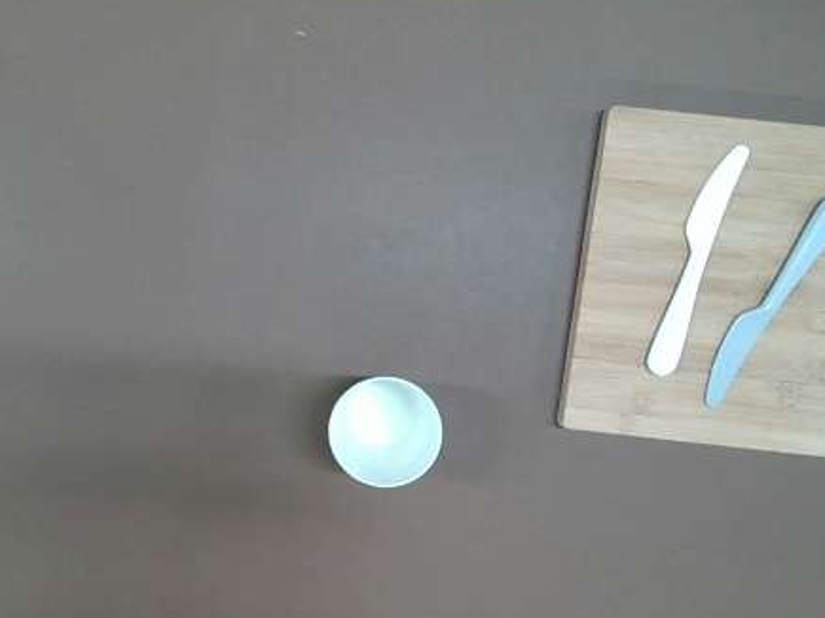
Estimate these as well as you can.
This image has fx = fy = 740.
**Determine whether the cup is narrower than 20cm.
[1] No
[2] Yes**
2

